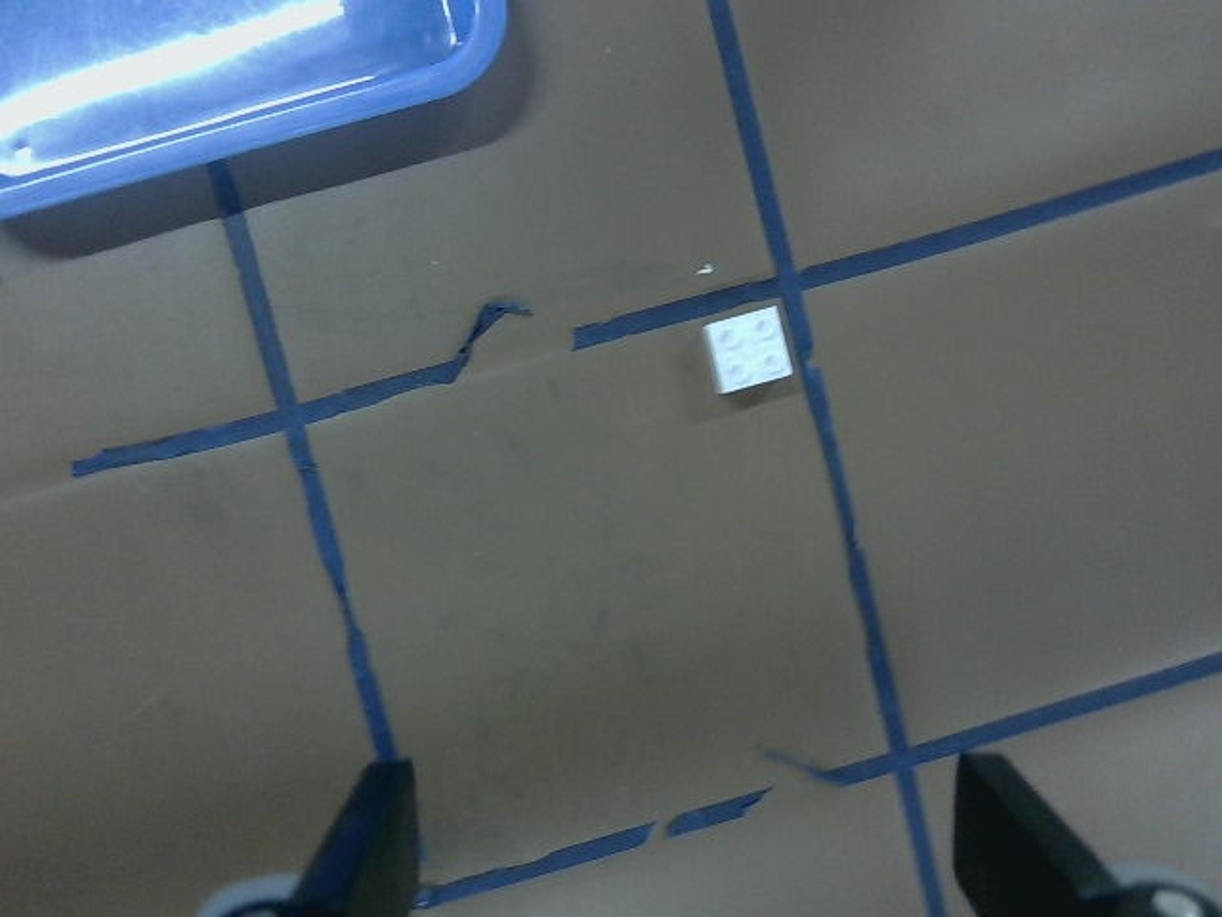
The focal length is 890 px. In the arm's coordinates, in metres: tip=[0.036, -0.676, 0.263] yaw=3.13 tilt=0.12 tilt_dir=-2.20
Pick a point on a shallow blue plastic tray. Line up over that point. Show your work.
Shallow blue plastic tray: at (121, 90)
Spot straight below the gripper: (603, 575)
Gap right in the image ≈ -0.213 m
Gap up in the image ≈ 0.226 m
Image right, in the arm's axes = (cos(yaw), sin(yaw)) = (cos(3.13), sin(3.13)) = (-1.000, 0.012)
Image up, in the arm's axes = (-sin(yaw), cos(yaw)) = (-0.012, -1.000)
Move = gap right × image right + gap up × image up = -0.213 × (-1.000, 0.012) + 0.226 × (-0.012, -1.000) = (0.210, -0.229) m
Target = tip + move = (0.036, -0.676) + (0.210, -0.229) = (0.246, -0.905) m
Distance to move = √(0.210² + (-0.229)²) = 0.311 m
Lined up to begin with (within 0.02 m)? 0.311 ≥ 0.02, so no
